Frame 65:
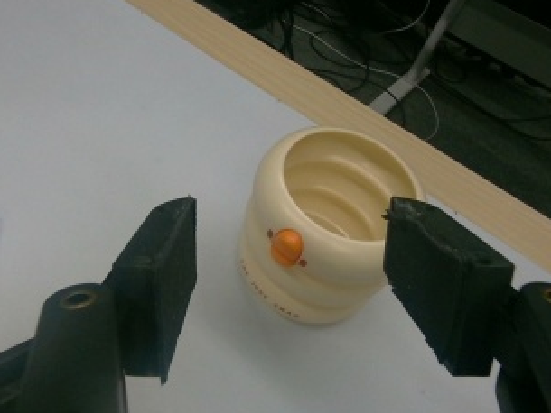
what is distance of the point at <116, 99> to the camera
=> 0.352 metres
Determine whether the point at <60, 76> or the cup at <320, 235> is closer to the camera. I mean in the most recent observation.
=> The cup at <320, 235>
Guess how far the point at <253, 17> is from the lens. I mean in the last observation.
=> 1.627 metres
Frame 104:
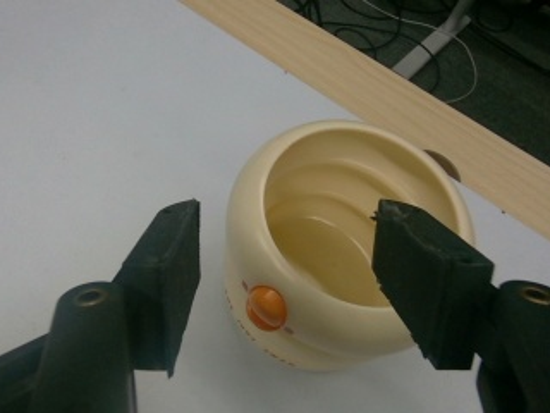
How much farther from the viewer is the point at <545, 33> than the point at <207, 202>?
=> 1.304 metres
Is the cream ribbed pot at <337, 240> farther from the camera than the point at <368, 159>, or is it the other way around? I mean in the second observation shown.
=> The cream ribbed pot at <337, 240>
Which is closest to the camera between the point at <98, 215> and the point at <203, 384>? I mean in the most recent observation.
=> The point at <203, 384>
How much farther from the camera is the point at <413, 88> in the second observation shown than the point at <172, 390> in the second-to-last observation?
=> 0.132 metres
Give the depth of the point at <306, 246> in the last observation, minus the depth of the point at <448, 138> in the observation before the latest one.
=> -1.273 metres
